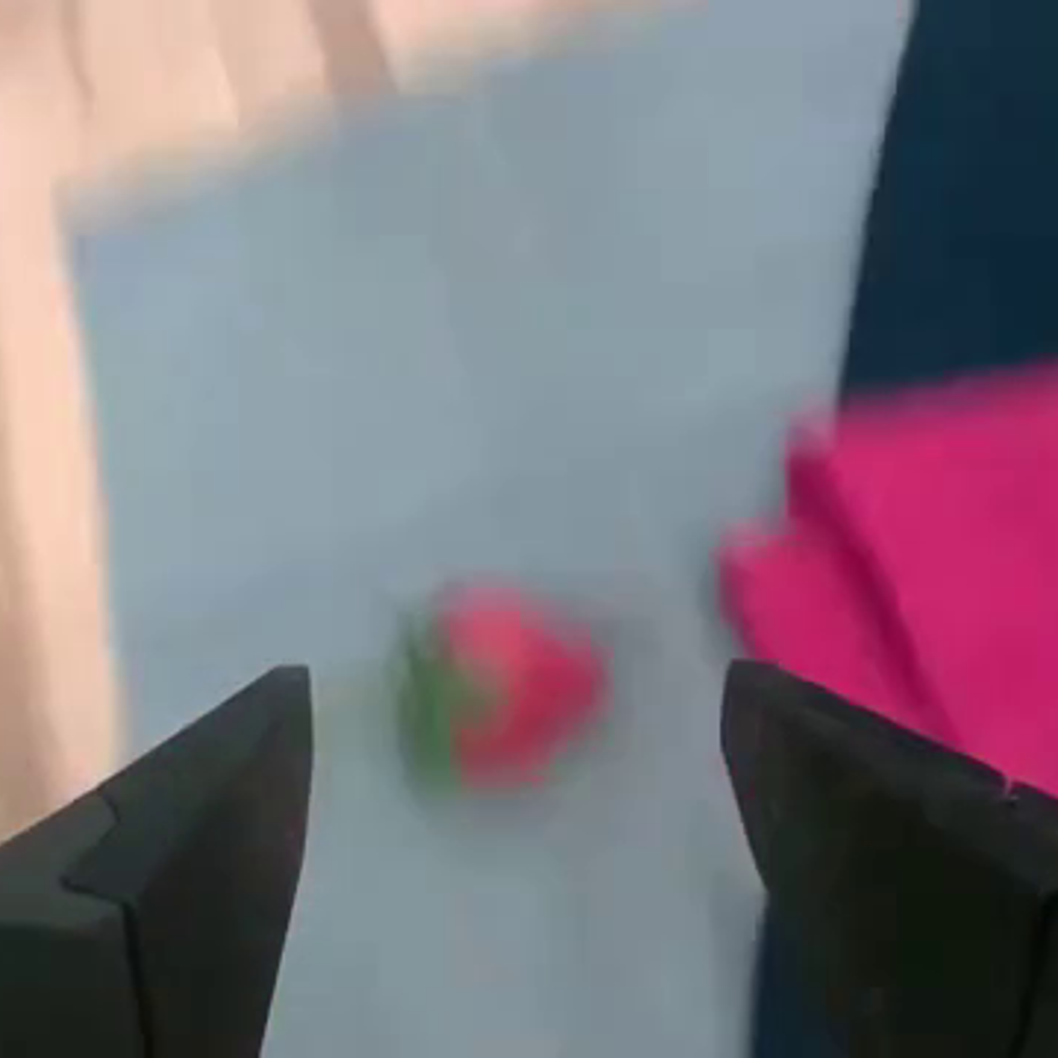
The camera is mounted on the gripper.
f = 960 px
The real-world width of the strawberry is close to 4.0 centimeters.
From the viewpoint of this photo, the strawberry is 17.9 centimeters away.
